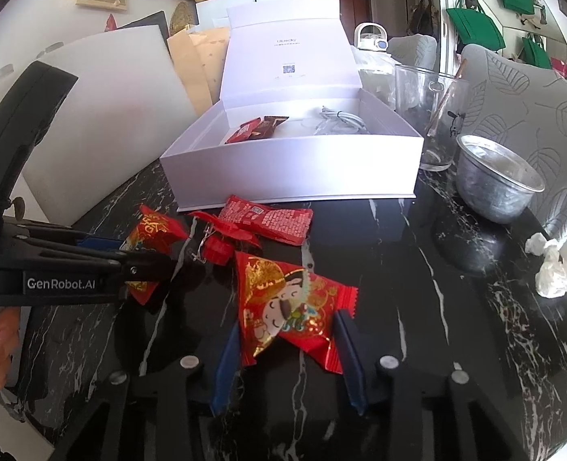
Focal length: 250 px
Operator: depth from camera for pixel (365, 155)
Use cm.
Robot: approx. 18.4 centimetres
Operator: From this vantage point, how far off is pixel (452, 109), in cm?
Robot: approx. 17.9 centimetres
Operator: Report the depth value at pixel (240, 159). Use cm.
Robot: approx. 19.1 centimetres
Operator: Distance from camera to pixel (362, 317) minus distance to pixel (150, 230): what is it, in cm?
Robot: approx. -2.2 centimetres
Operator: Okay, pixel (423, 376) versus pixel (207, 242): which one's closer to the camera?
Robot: pixel (423, 376)
